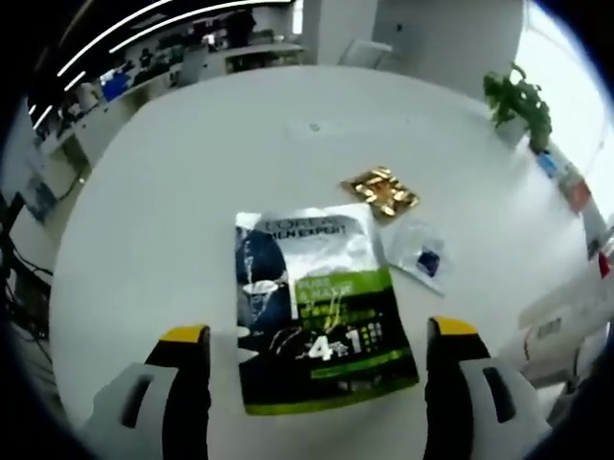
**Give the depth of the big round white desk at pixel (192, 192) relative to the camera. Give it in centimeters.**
The depth is 19.2 centimeters.

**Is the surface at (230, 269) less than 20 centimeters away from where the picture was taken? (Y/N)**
Y

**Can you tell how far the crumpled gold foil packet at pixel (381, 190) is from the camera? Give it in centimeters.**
It's roughly 20.2 centimeters from the lens.

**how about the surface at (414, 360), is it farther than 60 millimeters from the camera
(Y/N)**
Y

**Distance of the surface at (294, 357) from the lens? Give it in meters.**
The surface at (294, 357) sits about 0.108 meters away.

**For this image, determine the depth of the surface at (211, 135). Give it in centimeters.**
26.2 centimeters, roughly.

